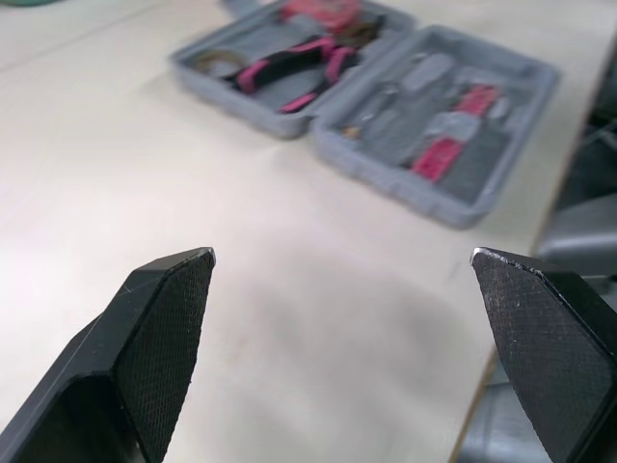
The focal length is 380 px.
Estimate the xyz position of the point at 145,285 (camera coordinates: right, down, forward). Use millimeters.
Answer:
(-31, 10, 71)

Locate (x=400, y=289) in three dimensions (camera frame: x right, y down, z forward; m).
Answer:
(0.046, 0.030, 0.191)

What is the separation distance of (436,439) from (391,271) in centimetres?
7.8

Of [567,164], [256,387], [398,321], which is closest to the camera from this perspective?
[256,387]

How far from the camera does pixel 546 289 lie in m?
0.073

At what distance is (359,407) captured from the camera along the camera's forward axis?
15.6 centimetres

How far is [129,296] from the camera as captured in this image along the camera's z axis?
6.8 centimetres

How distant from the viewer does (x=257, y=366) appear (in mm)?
161

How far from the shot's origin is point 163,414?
0.070 meters

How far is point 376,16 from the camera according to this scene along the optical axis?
34.8 centimetres

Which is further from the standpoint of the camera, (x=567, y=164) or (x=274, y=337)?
(x=567, y=164)

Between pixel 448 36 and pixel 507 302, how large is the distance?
0.313 meters

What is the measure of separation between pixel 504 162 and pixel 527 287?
18.1 cm

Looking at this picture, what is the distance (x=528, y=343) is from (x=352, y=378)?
0.321 feet

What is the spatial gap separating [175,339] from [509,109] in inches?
11.41

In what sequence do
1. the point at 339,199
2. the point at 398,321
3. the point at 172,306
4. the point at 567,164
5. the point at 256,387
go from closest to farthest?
the point at 172,306
the point at 256,387
the point at 398,321
the point at 339,199
the point at 567,164

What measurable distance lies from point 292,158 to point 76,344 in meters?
0.193

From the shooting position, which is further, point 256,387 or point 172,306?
point 256,387

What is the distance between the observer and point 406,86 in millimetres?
282

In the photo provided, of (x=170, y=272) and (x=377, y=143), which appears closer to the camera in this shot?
(x=170, y=272)

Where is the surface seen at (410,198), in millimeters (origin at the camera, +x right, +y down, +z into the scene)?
(58, -19, 220)

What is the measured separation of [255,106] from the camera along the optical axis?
0.248 metres

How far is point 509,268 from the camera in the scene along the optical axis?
0.087m
